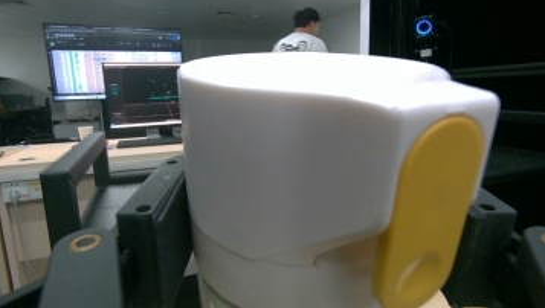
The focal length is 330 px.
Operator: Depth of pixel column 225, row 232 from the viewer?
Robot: That's 67mm.
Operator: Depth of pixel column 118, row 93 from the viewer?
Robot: That's 1676mm.
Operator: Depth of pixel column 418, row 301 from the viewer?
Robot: That's 65mm.
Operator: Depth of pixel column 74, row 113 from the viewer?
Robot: That's 3683mm.
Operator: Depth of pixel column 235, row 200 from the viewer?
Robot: That's 62mm.
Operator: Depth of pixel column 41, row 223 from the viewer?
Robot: That's 1342mm.
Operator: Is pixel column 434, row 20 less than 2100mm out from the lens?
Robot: Yes
